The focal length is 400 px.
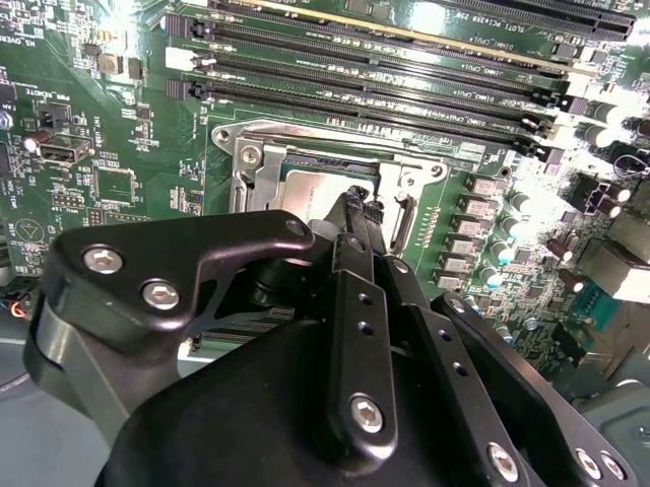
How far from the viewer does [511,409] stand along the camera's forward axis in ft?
0.31

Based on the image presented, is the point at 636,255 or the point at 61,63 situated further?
the point at 636,255

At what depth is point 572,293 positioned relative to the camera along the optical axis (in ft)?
0.71

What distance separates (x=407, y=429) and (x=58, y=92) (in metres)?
0.17

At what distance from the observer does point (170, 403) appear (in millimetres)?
59

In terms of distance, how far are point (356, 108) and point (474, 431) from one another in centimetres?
12.9

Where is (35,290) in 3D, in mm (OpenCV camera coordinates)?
(-141, 24, 194)

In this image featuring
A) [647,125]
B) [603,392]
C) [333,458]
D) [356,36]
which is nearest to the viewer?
[333,458]

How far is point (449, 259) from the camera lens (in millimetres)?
195

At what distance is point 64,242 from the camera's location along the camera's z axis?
0.236 feet

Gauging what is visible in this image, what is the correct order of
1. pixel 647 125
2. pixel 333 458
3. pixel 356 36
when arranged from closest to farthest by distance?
pixel 333 458 < pixel 356 36 < pixel 647 125

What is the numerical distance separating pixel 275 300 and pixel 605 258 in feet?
0.55

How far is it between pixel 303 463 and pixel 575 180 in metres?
0.18

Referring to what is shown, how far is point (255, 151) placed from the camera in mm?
164

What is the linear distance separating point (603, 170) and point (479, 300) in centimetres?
8.5

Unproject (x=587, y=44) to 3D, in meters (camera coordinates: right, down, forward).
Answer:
(0.104, -0.078, 0.157)

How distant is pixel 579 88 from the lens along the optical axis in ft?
0.52

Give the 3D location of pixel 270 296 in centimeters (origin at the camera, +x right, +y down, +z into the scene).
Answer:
(-1.4, 1.5, 11.0)

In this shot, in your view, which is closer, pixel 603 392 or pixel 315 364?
pixel 315 364

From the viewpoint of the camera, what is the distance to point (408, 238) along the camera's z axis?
0.19m

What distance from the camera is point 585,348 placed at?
20.7 cm

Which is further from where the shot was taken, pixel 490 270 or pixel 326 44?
pixel 490 270

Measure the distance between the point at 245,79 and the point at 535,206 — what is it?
0.473ft
